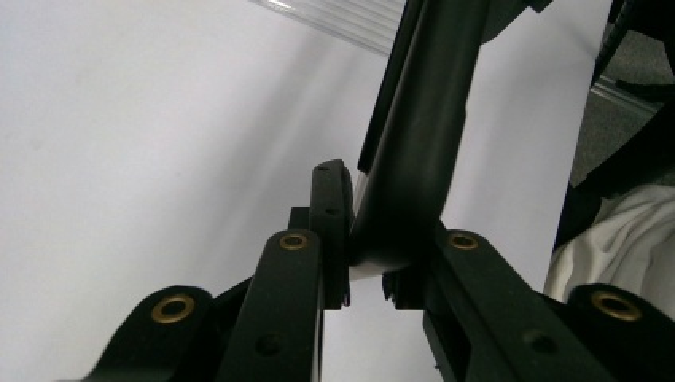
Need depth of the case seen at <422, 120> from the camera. Estimated at 6.7 cm.
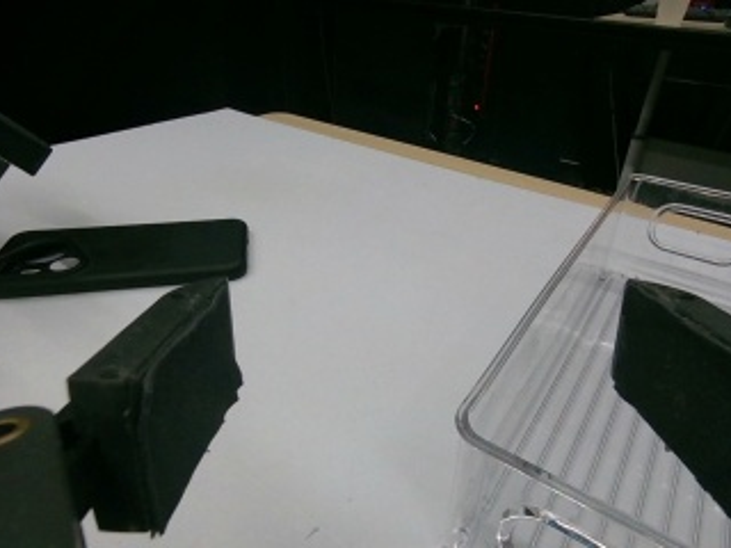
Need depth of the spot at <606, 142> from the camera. Estimated at 184.0 cm.
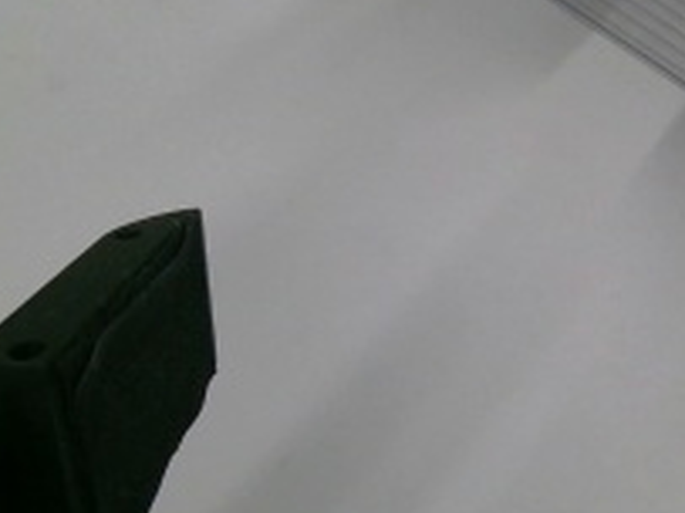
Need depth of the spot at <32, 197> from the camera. Estimated at 25.9 cm.
